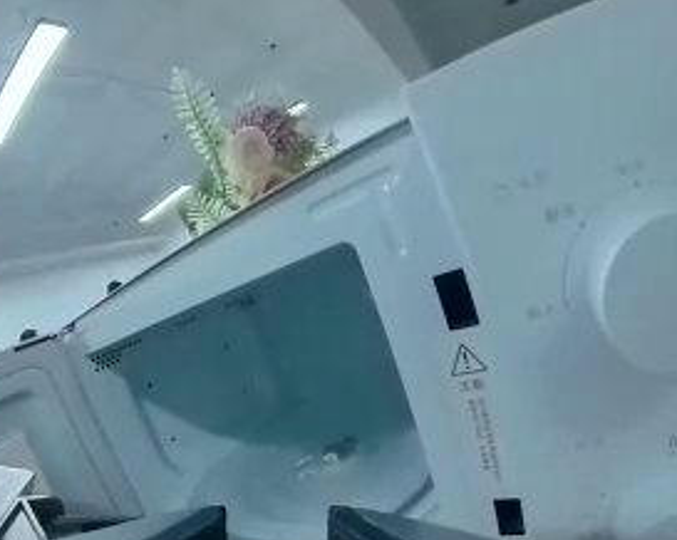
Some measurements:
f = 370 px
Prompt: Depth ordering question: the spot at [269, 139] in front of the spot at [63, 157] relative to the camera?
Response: Yes

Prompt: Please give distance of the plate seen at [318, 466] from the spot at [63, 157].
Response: Roughly 409.4 cm

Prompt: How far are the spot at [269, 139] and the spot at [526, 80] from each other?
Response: Roughly 20.3 cm

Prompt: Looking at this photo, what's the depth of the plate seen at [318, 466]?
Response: Roughly 31.4 cm

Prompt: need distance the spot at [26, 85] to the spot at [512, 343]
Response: Roughly 294.8 cm

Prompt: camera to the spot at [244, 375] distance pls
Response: Roughly 46.6 cm

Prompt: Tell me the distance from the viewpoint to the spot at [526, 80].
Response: Roughly 8.9 cm

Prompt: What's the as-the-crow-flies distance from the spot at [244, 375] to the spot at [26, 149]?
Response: Roughly 379.6 cm

